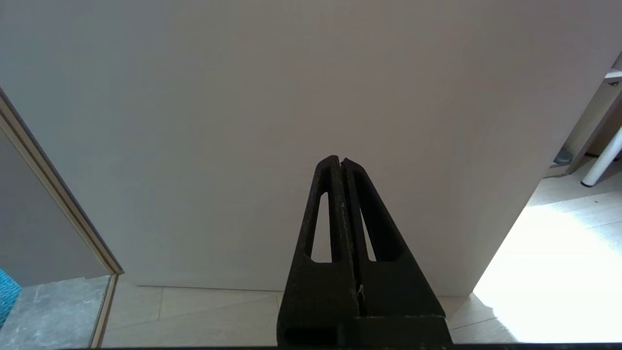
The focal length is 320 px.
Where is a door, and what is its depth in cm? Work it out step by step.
Position in the image: (243, 122)
Edge pixels: (43, 148), (558, 148)
Size in the image = 558 - 43 = 515 px
True size ≈ 93.4 cm
Distance from the camera = focal length · true size / size in the image = 320 · 93.4 / 515 = 58.0 cm
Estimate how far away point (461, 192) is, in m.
0.62
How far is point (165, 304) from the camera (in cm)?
85.0
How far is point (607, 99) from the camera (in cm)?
107.7
